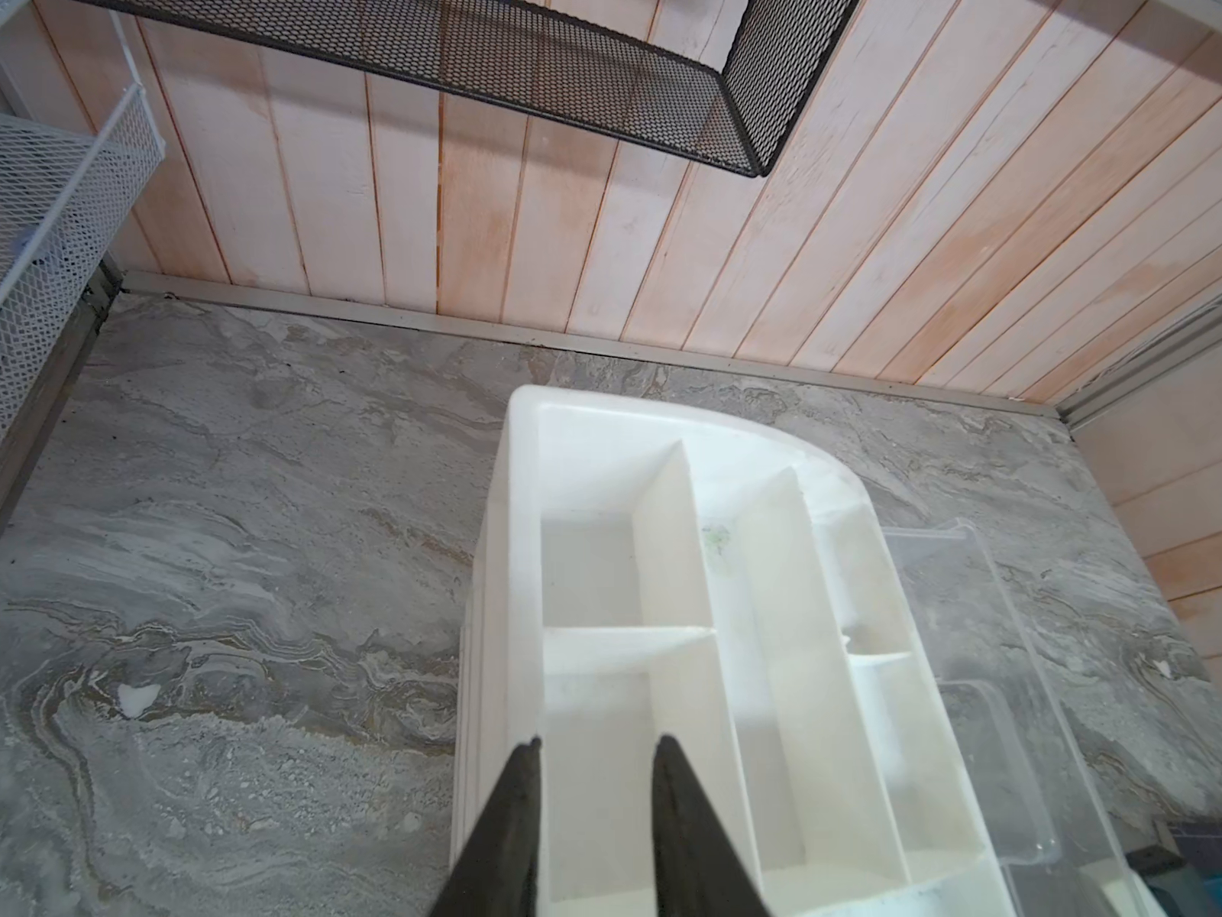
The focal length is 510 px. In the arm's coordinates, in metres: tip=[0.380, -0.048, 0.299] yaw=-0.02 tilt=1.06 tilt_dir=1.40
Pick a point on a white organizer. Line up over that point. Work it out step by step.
White organizer: pixel (687, 597)
Spot straight below the gripper: (481, 802)
Error right in the picture ≈ 0.042 m
Error up in the picture ≈ 0.047 m
Picture right, in the arm's axes = (cos(yaw), sin(yaw)) = (cos(-0.02), sin(-0.02)) = (1.000, -0.020)
Picture up, in the arm's axes = (-sin(yaw), cos(yaw)) = (0.020, 1.000)
Move = error right * picture right + error up * picture up = 0.042 * (1.000, -0.020) + 0.047 * (0.020, 1.000) = (0.043, 0.046) m
Target = tip + move = (0.380, -0.048) + (0.043, 0.046) = (0.423, -0.002) m
Distance to move = sqrt(0.043^2 + 0.046^2) = 0.063 m
Already lined up (within 0.02 m)? 0.063 >= 0.02, so no
